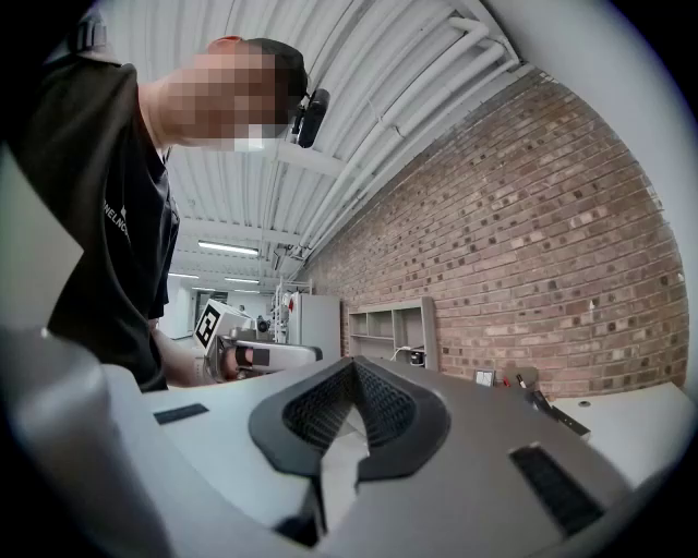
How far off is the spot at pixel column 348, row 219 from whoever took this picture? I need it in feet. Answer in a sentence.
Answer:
The z-distance from the camera to the spot at pixel column 348, row 219 is 7.4 ft.
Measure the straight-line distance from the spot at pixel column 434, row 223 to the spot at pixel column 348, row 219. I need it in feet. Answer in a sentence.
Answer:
The spot at pixel column 348, row 219 lies at a distance from the spot at pixel column 434, row 223 of about 4.6 ft.
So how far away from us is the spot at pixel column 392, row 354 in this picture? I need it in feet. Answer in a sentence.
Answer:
In camera coordinates, the spot at pixel column 392, row 354 has a depth of 4.1 ft.
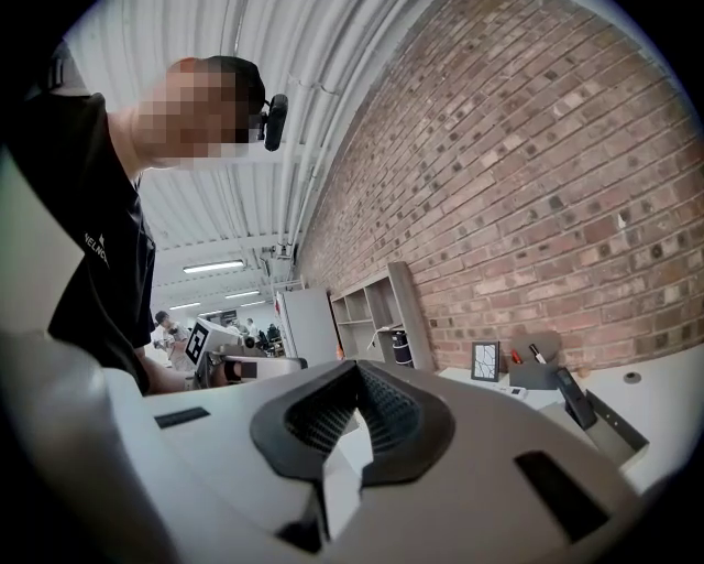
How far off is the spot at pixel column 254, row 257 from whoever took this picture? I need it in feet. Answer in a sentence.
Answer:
The z-distance from the camera to the spot at pixel column 254, row 257 is 11.7 ft.
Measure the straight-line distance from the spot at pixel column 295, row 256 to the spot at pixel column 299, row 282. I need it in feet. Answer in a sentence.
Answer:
The spot at pixel column 299, row 282 lies at a distance from the spot at pixel column 295, row 256 of about 2.8 ft.
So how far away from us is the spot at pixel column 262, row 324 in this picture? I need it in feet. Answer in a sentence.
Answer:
In camera coordinates, the spot at pixel column 262, row 324 has a depth of 14.1 ft.
